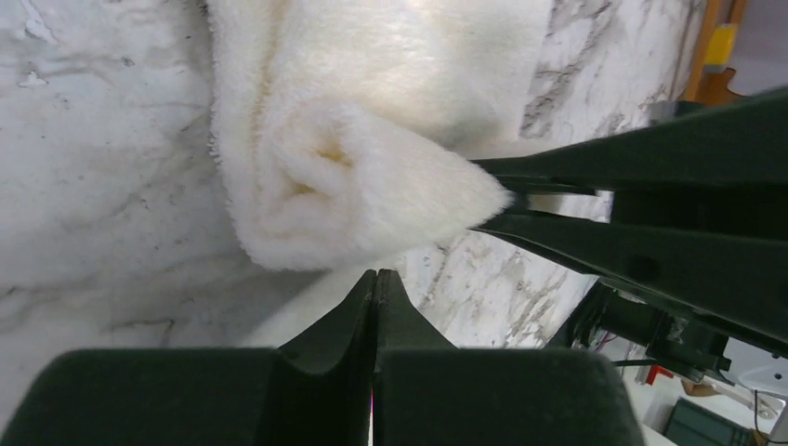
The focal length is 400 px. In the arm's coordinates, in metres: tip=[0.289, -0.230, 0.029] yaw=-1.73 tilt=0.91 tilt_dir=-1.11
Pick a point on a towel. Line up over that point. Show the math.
Towel: at (370, 90)
Spot straight below the gripper: (343, 261)
Error right in the picture: about -0.002 m
Error up in the picture: about 0.065 m
Picture right, in the arm's axes = (cos(yaw), sin(yaw)) = (cos(-1.73), sin(-1.73)) = (-0.159, -0.987)
Picture up, in the arm's axes = (-sin(yaw), cos(yaw)) = (0.987, -0.159)
Move = error right * picture right + error up * picture up = -0.002 * (-0.159, -0.987) + 0.065 * (0.987, -0.159) = (0.064, -0.008) m
New position = tip + move = (0.289, -0.230) + (0.064, -0.008) = (0.353, -0.238) m
Distance to move = sqrt(0.064^2 + (-0.008)^2) = 0.064 m
Already lined up (within 0.02 m)? 0.064 >= 0.02, so no
